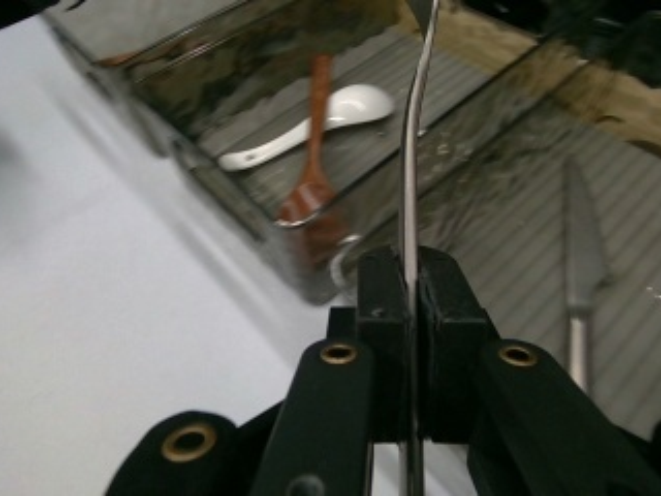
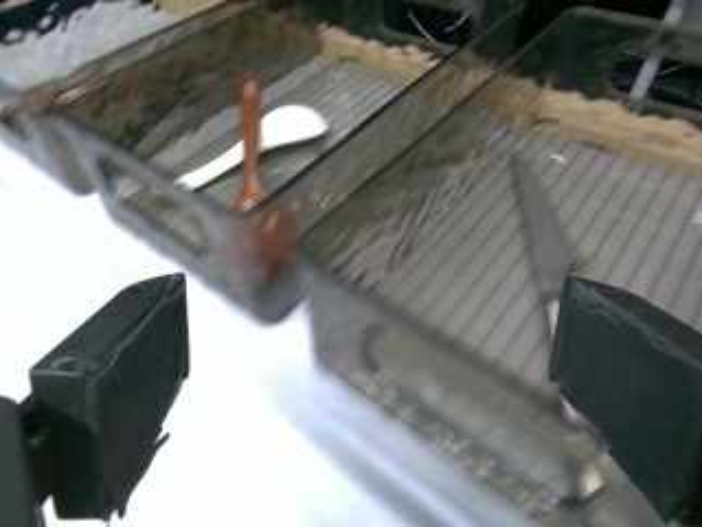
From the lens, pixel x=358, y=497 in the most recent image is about 185 millimeters away.
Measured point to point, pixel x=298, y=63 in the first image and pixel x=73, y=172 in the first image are 191 millimeters apart.
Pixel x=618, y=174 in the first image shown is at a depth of 280 millimeters.
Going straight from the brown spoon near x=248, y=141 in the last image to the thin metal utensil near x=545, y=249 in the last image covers 190 millimeters.
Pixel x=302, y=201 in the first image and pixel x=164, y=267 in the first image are 96 millimeters apart.
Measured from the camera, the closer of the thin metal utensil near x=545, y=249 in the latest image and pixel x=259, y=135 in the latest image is the thin metal utensil near x=545, y=249 in the latest image.
